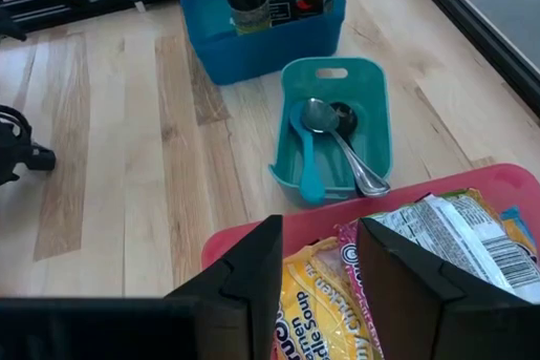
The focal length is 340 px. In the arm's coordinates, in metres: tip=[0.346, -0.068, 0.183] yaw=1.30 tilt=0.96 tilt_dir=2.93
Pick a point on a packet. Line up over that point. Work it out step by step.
Packet: pixel (321, 327)
Going straight down, the gripper lands at: (323, 324)
Gap right in the image ≈ -0.002 m
Gap up in the image ≈ -0.003 m
Image right, in the arm's axes = (cos(yaw), sin(yaw)) = (cos(1.30), sin(1.30)) = (0.267, 0.964)
Image up, in the arm's axes = (-sin(yaw), cos(yaw)) = (-0.964, 0.267)
Move = gap right · image right + gap up · image up = -0.002 · (0.267, 0.964) + (-0.003) · (-0.964, 0.267) = (0.002, -0.003) m
Goal = tip + move = (0.346, -0.068) + (0.002, -0.003) = (0.348, -0.071) m
Distance to move = √(0.002² + (-0.003)²) = 0.004 m
Lined up already (within 0.02 m)? 0.004 < 0.02, so yes
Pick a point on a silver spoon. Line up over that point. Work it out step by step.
Silver spoon: pixel (318, 114)
Going straight down, the gripper lands at: (323, 324)
Gap right in the image ≈ 0.005 m
Gap up in the image ≈ 0.213 m
Image right, in the arm's axes = (cos(yaw), sin(yaw)) = (cos(1.30), sin(1.30)) = (0.267, 0.964)
Image up, in the arm's axes = (-sin(yaw), cos(yaw)) = (-0.964, 0.267)
Move = gap right · image right + gap up · image up = 0.005 · (0.267, 0.964) + 0.213 · (-0.964, 0.267) = (-0.204, 0.062) m
Goal = tip + move = (0.346, -0.068) + (-0.204, 0.062) = (0.142, -0.006) m
Distance to move = √((-0.204)² + 0.062²) = 0.213 m
Lined up already (within 0.02 m)? 0.213 ≥ 0.02, so no
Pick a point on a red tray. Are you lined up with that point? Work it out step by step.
Red tray: pixel (510, 187)
Going straight down, the gripper lands at: (323, 324)
Gap right in the image ≈ 0.149 m
Gap up in the image ≈ 0.091 m
Image right, in the arm's axes = (cos(yaw), sin(yaw)) = (cos(1.30), sin(1.30)) = (0.267, 0.964)
Image up, in the arm's axes = (-sin(yaw), cos(yaw)) = (-0.964, 0.267)
Move = gap right · image right + gap up · image up = 0.149 · (0.267, 0.964) + 0.091 · (-0.964, 0.267) = (-0.048, 0.168) m
Goal = tip + move = (0.346, -0.068) + (-0.048, 0.168) = (0.298, 0.100) m
Distance to move = √((-0.048)² + 0.168²) = 0.175 m
Lined up (within 0.02 m)? 0.175 ≥ 0.02, so no
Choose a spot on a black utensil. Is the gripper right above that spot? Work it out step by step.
Black utensil: pixel (348, 125)
Going straight down, the gripper lands at: (323, 324)
Gap right in the image ≈ 0.038 m
Gap up in the image ≈ 0.201 m
Image right, in the arm's axes = (cos(yaw), sin(yaw)) = (cos(1.30), sin(1.30)) = (0.267, 0.964)
Image up, in the arm's axes = (-sin(yaw), cos(yaw)) = (-0.964, 0.267)
Move = gap right · image right + gap up · image up = 0.038 · (0.267, 0.964) + 0.201 · (-0.964, 0.267) = (-0.184, 0.090) m
Goal = tip + move = (0.346, -0.068) + (-0.184, 0.090) = (0.162, 0.022) m
Distance to move = √((-0.184)² + 0.090²) = 0.205 m
Lined up (within 0.02 m)? 0.205 ≥ 0.02, so no
